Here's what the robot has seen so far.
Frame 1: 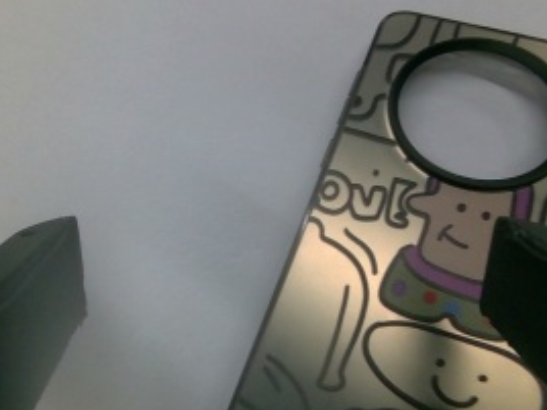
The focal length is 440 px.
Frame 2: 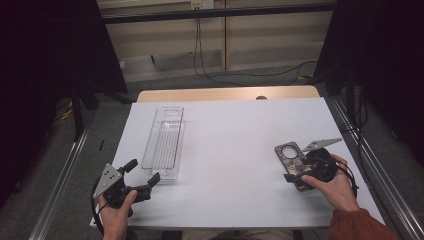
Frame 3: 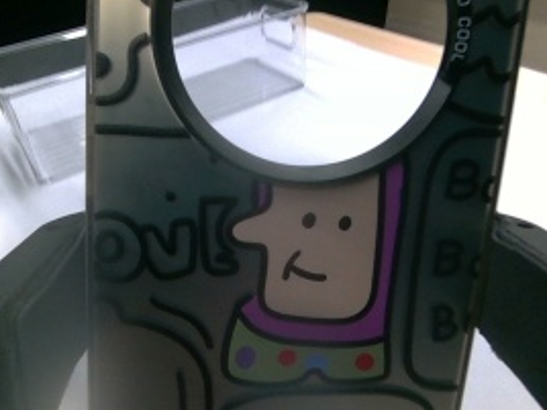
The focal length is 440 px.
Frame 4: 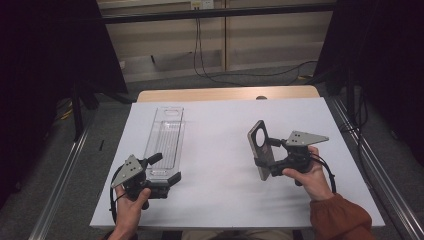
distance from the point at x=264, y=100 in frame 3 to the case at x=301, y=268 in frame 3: 34.0 cm
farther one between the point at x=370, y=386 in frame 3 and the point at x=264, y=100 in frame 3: The point at x=264, y=100 in frame 3
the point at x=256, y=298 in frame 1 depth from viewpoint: 14.3 cm
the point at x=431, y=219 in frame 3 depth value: 7.7 cm
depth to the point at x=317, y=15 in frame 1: 18.1 cm
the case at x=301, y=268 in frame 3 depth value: 7.7 cm
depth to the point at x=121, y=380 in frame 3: 8.3 cm
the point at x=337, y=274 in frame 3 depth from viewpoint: 7.8 cm
